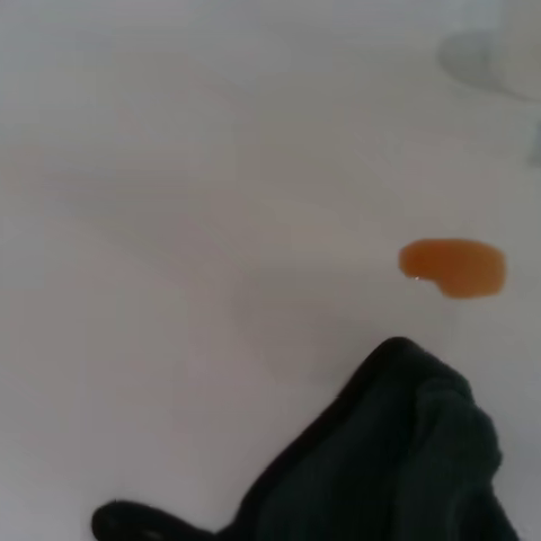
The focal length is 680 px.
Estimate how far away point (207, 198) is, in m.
0.346
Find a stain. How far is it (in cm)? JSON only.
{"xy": [467, 269], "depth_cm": 32.2}
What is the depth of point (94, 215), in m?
0.335
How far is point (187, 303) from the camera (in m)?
0.303
